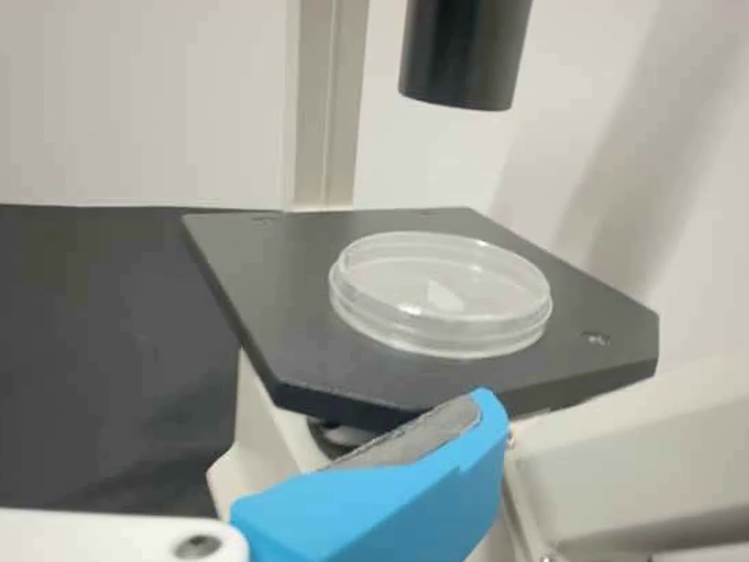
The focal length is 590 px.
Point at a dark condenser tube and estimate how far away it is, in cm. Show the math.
Location: (464, 56)
Opposite edges: (404, 45), (521, 57)
Span in the image = sqrt((521 - 404)**2 + (57 - 45)**2) = 118 px
True span ~ 4.4 cm
Depth = focal length * true span / span in the image = 590 * 4.4 / 118 = 22.0 cm
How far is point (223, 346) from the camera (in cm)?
59.1
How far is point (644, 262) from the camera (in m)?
0.412
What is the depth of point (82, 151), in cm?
90.1
